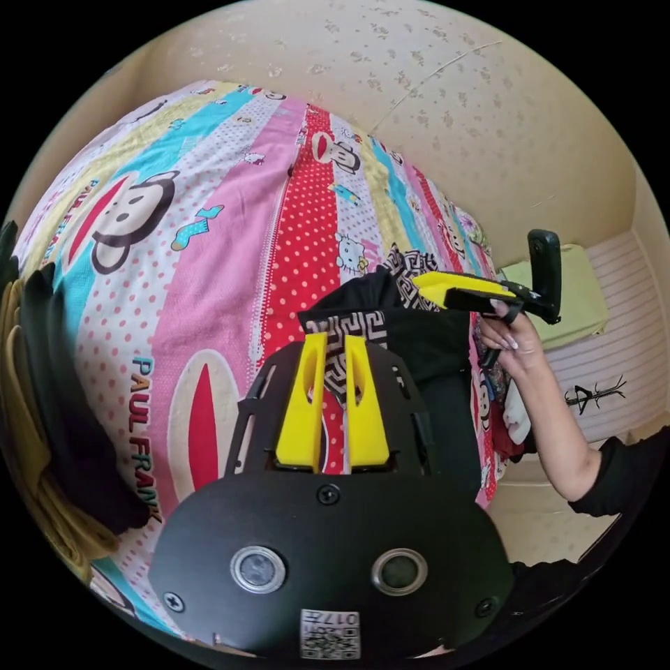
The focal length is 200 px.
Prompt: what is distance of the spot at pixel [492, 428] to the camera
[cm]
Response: Maybe 58.2 cm.

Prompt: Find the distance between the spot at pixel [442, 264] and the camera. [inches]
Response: That's 24.0 in.

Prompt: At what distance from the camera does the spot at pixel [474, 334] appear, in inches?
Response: 23.5 in.

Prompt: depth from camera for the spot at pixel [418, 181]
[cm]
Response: Its depth is about 75.5 cm.

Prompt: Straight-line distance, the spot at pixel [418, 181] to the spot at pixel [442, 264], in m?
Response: 0.568 m or so.

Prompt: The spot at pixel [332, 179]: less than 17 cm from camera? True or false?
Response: false

